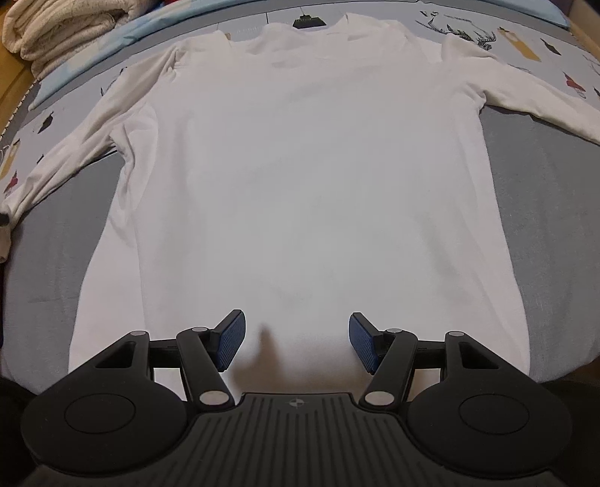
Input: Is the spot at (x=160, y=125) set back farther from the camera than the spot at (x=452, y=225)? Format: JSON
Output: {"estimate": true}
Input: Is the spot at (x=273, y=72) set back farther from the camera than the shirt at (x=300, y=168)? Format: JSON
Output: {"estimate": true}
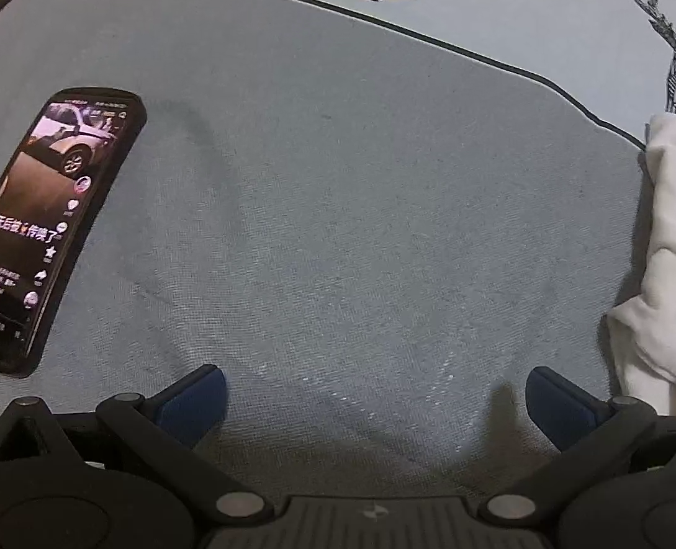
Input: Is the bed at (x=365, y=191) set back farther from the camera than the spot at (x=79, y=440)? Format: JSON
Output: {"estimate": true}
Input: Is the spot at (x=507, y=151) set back farther from the camera than the spot at (x=400, y=368)? Format: JSON
Output: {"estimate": true}
